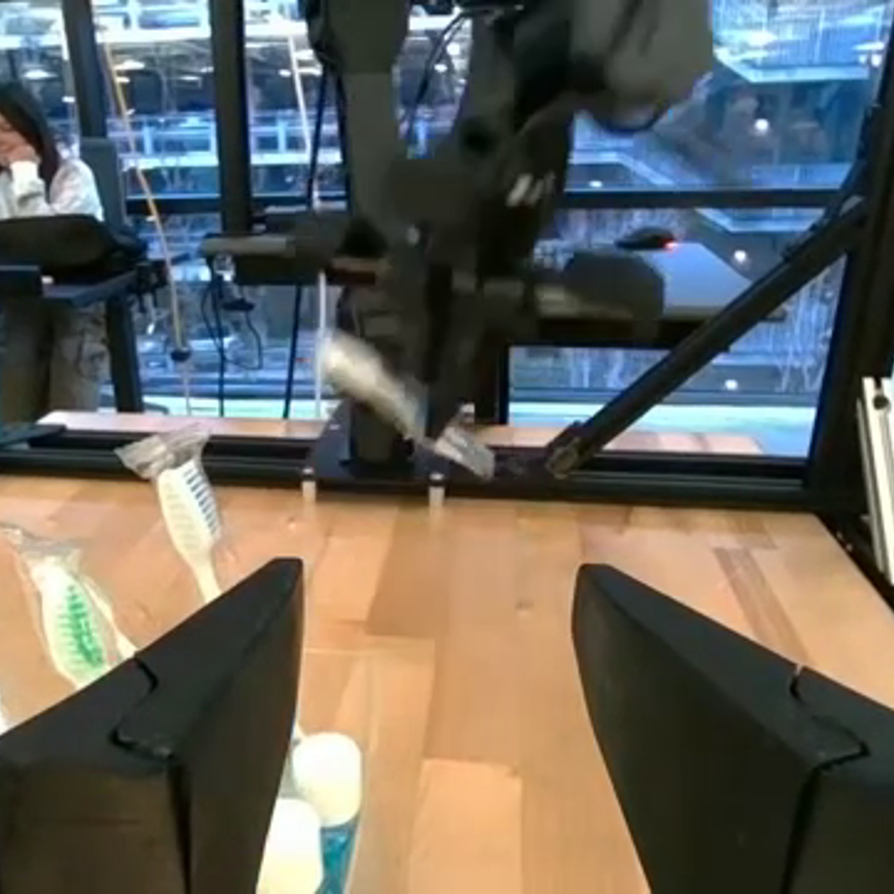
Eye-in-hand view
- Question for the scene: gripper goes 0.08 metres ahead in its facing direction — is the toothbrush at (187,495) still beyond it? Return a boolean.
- true
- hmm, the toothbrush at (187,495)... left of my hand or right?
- left
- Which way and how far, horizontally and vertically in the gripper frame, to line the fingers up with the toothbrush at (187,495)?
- left 0.066 metres and down 0.044 metres
